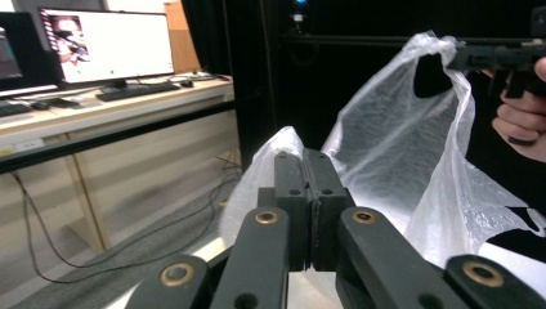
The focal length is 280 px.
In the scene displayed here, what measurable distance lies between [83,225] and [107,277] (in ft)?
1.076

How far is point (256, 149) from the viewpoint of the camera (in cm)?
172.0

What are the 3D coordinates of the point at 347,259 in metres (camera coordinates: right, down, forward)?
(0.019, 0.026, 0.071)

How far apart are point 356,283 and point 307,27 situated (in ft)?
5.319

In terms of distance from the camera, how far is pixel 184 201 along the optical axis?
200.5 cm

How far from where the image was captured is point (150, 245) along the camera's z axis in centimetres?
156.6

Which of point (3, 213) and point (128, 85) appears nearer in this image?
point (3, 213)

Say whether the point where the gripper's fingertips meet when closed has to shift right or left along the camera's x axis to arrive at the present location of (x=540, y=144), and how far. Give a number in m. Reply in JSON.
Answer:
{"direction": "right", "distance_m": 0.290}

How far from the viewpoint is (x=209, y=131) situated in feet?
6.534

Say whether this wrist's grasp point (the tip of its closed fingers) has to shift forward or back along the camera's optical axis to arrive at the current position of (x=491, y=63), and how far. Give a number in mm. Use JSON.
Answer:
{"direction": "forward", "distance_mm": 172}

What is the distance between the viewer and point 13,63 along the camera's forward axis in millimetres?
1314

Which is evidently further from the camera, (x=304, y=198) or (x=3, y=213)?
(x=3, y=213)

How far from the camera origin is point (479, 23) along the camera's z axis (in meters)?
1.019

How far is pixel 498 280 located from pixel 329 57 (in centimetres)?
151.5

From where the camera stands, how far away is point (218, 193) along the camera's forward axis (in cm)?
211.1

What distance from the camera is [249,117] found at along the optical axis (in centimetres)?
159.2

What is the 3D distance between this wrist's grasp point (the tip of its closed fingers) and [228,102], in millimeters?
1367

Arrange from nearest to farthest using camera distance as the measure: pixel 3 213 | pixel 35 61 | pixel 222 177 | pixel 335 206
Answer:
pixel 335 206
pixel 3 213
pixel 35 61
pixel 222 177

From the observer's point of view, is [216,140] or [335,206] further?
[216,140]

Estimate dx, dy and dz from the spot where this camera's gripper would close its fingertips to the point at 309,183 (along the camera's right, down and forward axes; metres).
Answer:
(0.002, 0.002, -0.025)

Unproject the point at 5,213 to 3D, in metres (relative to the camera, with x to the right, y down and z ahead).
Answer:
(-1.070, 0.233, 1.111)

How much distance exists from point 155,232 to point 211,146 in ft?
2.304

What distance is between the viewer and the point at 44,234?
1257 millimetres

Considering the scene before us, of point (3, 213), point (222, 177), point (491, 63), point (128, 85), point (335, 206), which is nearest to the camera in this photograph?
point (335, 206)

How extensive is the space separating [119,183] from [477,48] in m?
1.628

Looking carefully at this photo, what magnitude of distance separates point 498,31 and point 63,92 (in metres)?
2.044

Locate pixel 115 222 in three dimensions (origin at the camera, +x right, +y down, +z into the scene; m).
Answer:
(-0.977, 0.417, 1.719)
